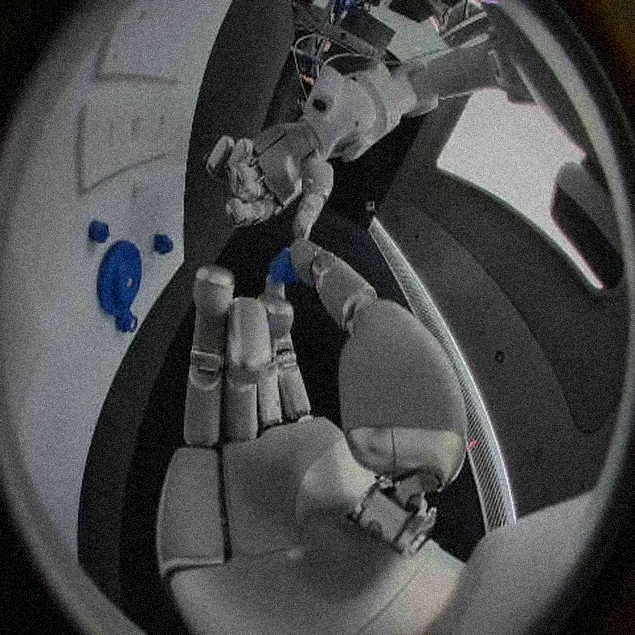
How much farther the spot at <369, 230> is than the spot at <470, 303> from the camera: one hundred fifty-eight centimetres.
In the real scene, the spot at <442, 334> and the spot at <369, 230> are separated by one hundred eighty-seven centimetres, point to point.
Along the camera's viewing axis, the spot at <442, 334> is one hundred twenty-seven centimetres out.
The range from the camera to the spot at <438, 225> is one hundred forty-three centimetres.
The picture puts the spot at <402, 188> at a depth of one hundred ninety-six centimetres.
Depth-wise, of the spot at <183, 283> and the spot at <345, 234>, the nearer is the spot at <183, 283>.
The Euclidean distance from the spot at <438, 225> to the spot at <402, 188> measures eighty-four centimetres.
